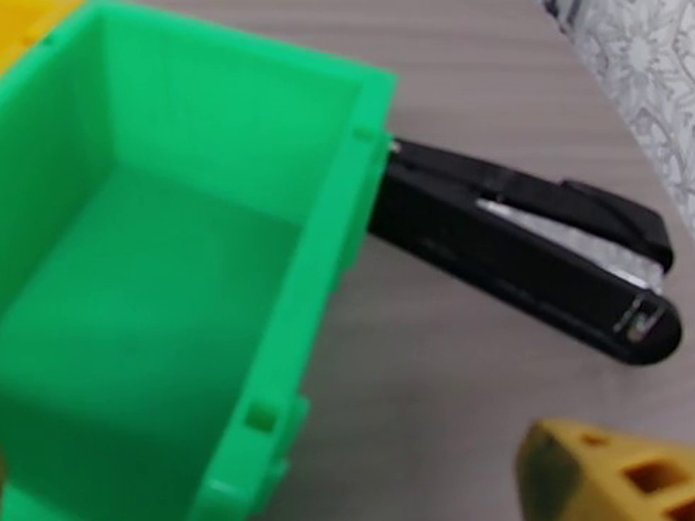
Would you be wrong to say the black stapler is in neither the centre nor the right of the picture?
Yes

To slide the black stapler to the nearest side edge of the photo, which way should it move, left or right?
Right

